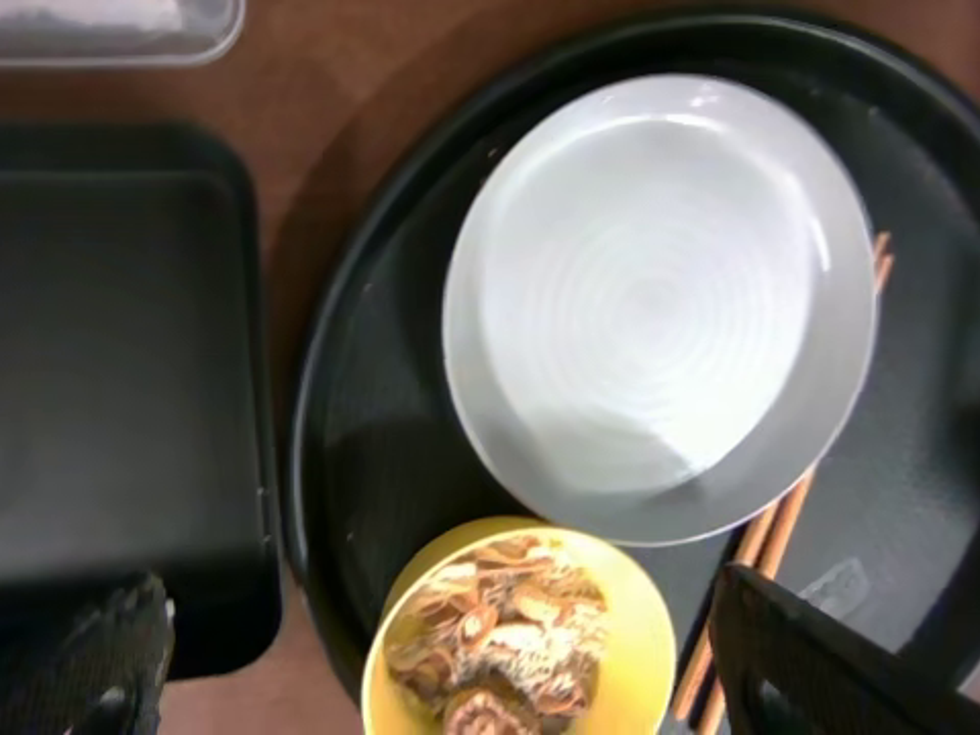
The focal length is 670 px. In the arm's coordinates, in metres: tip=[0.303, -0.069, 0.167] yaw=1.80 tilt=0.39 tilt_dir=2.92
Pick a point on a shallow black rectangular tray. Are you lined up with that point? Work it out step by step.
Shallow black rectangular tray: pixel (17, 388)
Going straight down, the gripper lands at: (370, 406)
Gap right in the image ≈ -0.127 m
Gap up in the image ≈ 0.010 m
Image right, in the arm's axes = (cos(yaw), sin(yaw)) = (cos(1.80), sin(1.80)) = (-0.227, 0.974)
Image up, in the arm's axes = (-sin(yaw), cos(yaw)) = (-0.974, -0.227)
Move = gap right · image right + gap up · image up = -0.127 · (-0.227, 0.974) + 0.010 · (-0.974, -0.227) = (0.019, -0.126) m
Target = tip + move = (0.303, -0.069) + (0.019, -0.126) = (0.322, -0.195) m
Length of the move = √(0.019² + (-0.126)²) = 0.127 m
Lined up (within 0.02 m)? 0.127 ≥ 0.02, so no
